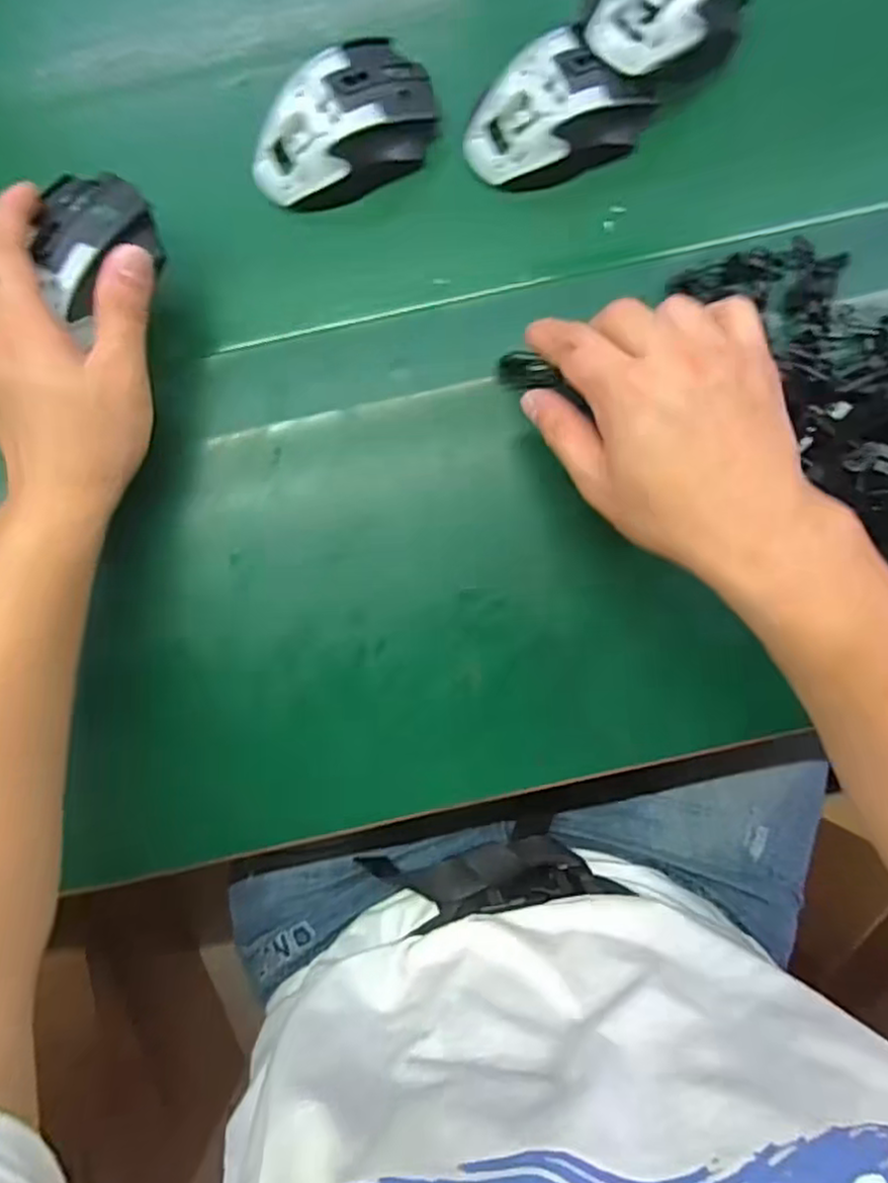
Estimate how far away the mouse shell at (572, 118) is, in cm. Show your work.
Edge pixels: (595, 57), (486, 185)
True span ≈ 10.0 cm
Span in the image = sqrt((595 - 486)^2 + (185 - 57)^2) = 168 px
Focal length ≈ 660 px
Depth = focal length * true span / span in the image = 660 * 10.0 / 168 = 39.3 cm
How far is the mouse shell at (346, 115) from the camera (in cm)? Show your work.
Edge pixels: (262, 124), (440, 124)
True span ≈ 10.6 cm
Span in the image = 440 - 262 = 178 px
Depth = focal length * true span / span in the image = 660 * 10.6 / 178 = 39.3 cm
